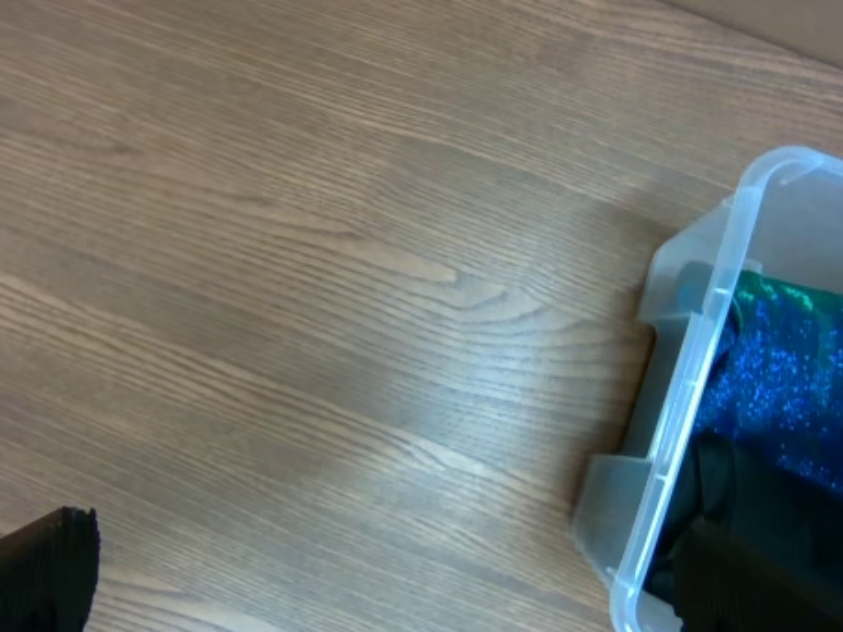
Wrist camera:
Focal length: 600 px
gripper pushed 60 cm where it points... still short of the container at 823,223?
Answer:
No.
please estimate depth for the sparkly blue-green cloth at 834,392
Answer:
37.7 cm, roughly.
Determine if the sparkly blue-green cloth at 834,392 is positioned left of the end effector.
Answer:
No.
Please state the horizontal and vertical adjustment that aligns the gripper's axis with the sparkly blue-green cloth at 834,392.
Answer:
Shift 28.8 cm to the right and 12.8 cm down.
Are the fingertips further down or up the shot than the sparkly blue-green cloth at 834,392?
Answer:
In the shot, the fingertips appear further down.
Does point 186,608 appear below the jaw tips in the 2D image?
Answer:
Yes.
